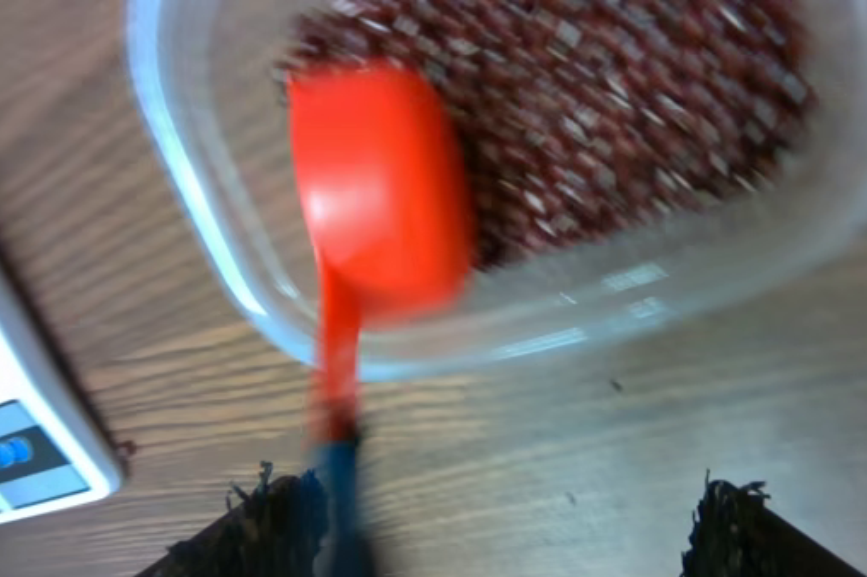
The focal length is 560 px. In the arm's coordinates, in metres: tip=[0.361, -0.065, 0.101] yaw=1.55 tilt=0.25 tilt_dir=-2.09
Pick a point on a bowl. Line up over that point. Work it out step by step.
Bowl: at (589, 296)
Where the gripper would land: (583, 309)
Error right in the image ≈ 0.002 m
Error up in the image ≈ 0.005 m
Image right, in the arm's axes = (cos(yaw), sin(yaw)) = (cos(1.55), sin(1.55)) = (0.021, 1.000)
Image up, in the arm's axes = (-sin(yaw), cos(yaw)) = (-1.000, 0.021)
Move = error right · image right + error up · image up = 0.002 · (0.021, 1.000) + 0.005 · (-1.000, 0.021) = (-0.005, 0.002) m
Goal = tip + move = (0.361, -0.065) + (-0.005, 0.002) = (0.356, -0.063) m
Length of the move = √((-0.005)² + 0.002²) = 0.005 m
Lined up to begin with (within 0.02 m)? 0.005 < 0.02, so yes
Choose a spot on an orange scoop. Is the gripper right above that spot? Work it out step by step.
Orange scoop: at (384, 195)
Where the gripper would land: (583, 309)
Error right in the image ≈ -0.040 m
Error up in the image ≈ 0.047 m
Image right, in the arm's axes = (cos(yaw), sin(yaw)) = (cos(1.55), sin(1.55)) = (0.021, 1.000)
Image up, in the arm's axes = (-sin(yaw), cos(yaw)) = (-1.000, 0.021)
Move = error right · image right + error up · image up = -0.040 · (0.021, 1.000) + 0.047 · (-1.000, 0.021) = (-0.048, -0.039) m
Goal = tip + move = (0.361, -0.065) + (-0.048, -0.039) = (0.313, -0.104) m
Length of the move = √((-0.048)² + (-0.039)²) = 0.062 m
Lined up (within 0.02 m)? 0.062 ≥ 0.02, so no
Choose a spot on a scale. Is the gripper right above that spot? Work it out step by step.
Scale: at (46, 468)
Where the gripper would land: (583, 309)
Error right in the image ≈ -0.259 m
Error up in the image ≈ -0.097 m
Image right, in the arm's axes = (cos(yaw), sin(yaw)) = (cos(1.55), sin(1.55)) = (0.021, 1.000)
Image up, in the arm's axes = (-sin(yaw), cos(yaw)) = (-1.000, 0.021)
Move = error right · image right + error up · image up = -0.259 · (0.021, 1.000) + (-0.097) · (-1.000, 0.021) = (0.092, -0.261) m
Goal = tip + move = (0.361, -0.065) + (0.092, -0.261) = (0.453, -0.326) m
Length of the move = √(0.092² + (-0.261)²) = 0.277 m
Lined up (within 0.02 m)? 0.277 ≥ 0.02, so no
